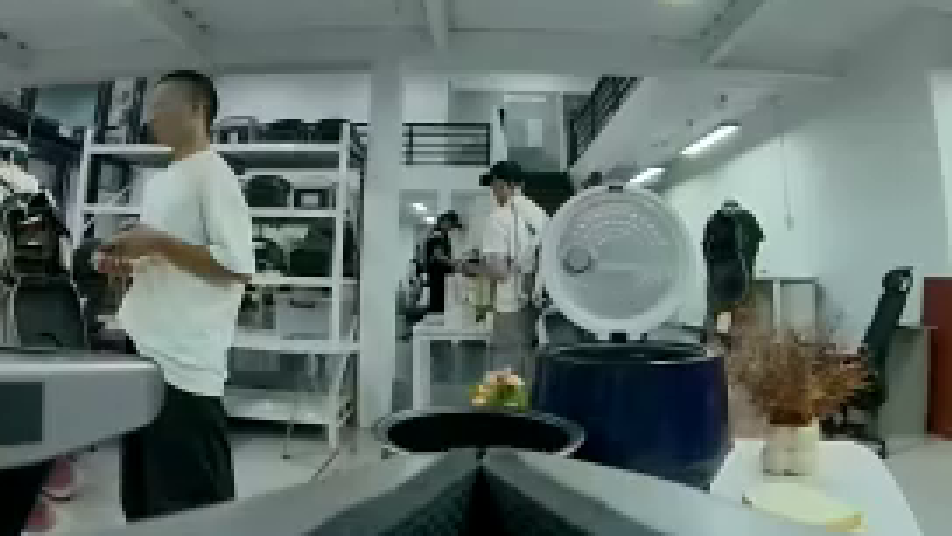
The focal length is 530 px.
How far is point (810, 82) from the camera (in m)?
4.227
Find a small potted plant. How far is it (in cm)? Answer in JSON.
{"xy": [789, 383], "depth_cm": 72.4}
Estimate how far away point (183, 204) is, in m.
1.173
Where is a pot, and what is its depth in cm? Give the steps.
Position in the image: (484, 436)
Endpoints: (383, 430), (579, 430)
Span in the image = 579 - 383 = 196 px
True span ~ 23.1 cm
Depth = focal length * true span / span in the image = 530 * 23.1 / 196 = 62.5 cm
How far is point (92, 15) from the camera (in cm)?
335.9
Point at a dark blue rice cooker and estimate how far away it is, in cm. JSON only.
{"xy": [631, 401], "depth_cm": 61.4}
